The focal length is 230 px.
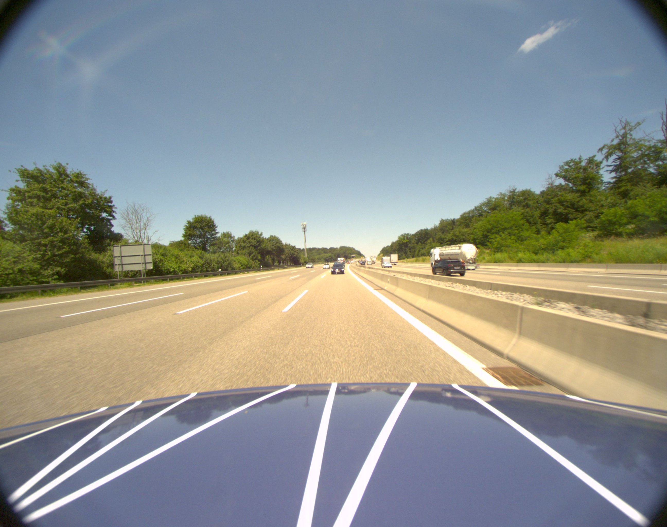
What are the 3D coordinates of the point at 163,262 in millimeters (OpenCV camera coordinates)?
(-22032, -454, 30035)

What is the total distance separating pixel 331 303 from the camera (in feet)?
32.0

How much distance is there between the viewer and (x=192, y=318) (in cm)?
756

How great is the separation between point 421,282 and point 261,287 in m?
11.1

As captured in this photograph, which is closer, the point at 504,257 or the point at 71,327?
the point at 71,327

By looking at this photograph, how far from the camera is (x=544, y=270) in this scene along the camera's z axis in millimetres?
26739

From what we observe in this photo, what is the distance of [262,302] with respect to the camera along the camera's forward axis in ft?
33.9

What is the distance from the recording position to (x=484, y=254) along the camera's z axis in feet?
102

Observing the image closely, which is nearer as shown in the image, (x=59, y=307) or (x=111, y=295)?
(x=59, y=307)

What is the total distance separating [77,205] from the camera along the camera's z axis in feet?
76.3

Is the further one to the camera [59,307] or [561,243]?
[561,243]

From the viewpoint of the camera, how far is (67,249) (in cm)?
1947

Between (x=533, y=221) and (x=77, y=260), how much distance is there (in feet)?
294

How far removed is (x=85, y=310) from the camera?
951cm

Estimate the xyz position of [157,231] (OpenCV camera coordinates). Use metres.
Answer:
(-23.95, -4.72, 31.71)

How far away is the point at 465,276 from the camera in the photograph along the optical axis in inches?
745

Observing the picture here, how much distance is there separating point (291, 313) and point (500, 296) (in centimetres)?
632

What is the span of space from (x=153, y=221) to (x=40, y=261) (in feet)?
51.1

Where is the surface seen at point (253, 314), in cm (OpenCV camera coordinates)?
(-276, 164, 797)

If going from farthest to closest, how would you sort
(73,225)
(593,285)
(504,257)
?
1. (504,257)
2. (73,225)
3. (593,285)

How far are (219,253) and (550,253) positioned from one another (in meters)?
52.3

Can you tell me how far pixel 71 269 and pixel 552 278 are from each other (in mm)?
38677

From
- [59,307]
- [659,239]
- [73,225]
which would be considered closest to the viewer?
[59,307]
